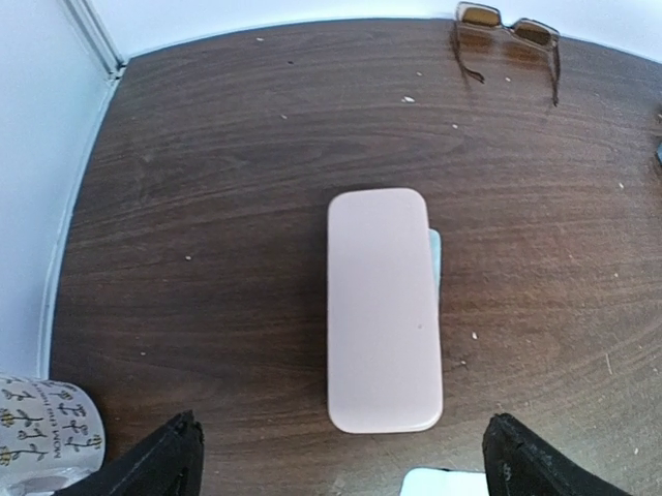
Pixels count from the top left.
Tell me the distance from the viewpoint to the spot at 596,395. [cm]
About 21.5 centimeters
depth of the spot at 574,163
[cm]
About 29.7 centimeters
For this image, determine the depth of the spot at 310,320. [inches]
About 9.7 inches
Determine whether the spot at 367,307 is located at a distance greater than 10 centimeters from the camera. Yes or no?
Yes
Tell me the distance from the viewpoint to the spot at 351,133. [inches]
About 12.2 inches
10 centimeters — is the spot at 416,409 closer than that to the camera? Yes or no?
No
